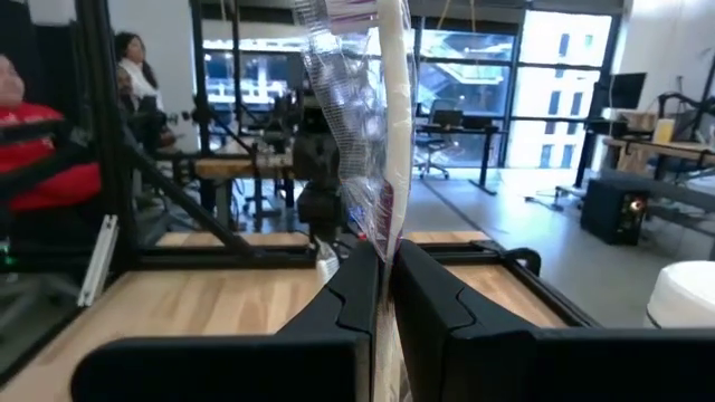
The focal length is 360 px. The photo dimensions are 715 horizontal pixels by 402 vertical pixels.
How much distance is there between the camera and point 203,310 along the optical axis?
548 mm

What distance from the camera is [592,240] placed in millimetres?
2947

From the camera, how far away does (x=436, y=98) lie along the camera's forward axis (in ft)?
15.224

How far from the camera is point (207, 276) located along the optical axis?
64.6 centimetres

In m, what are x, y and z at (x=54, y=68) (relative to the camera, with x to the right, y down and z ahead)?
(-2.425, -1.036, 2.885)

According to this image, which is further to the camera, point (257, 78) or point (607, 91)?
point (257, 78)

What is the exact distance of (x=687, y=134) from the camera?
3.044 m

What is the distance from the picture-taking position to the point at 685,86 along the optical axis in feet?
11.233

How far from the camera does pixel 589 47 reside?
4.479 m

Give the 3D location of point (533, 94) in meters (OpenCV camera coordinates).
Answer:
(2.301, -1.334, 4.663)

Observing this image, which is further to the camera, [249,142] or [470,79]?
[470,79]

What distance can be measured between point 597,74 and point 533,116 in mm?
916

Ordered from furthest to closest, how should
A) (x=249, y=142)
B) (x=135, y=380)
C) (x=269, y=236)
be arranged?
(x=249, y=142) → (x=269, y=236) → (x=135, y=380)

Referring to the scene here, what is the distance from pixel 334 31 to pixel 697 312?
10.69 inches

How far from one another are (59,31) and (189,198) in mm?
3314

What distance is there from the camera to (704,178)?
3.058 meters

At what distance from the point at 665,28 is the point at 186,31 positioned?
15.560 feet
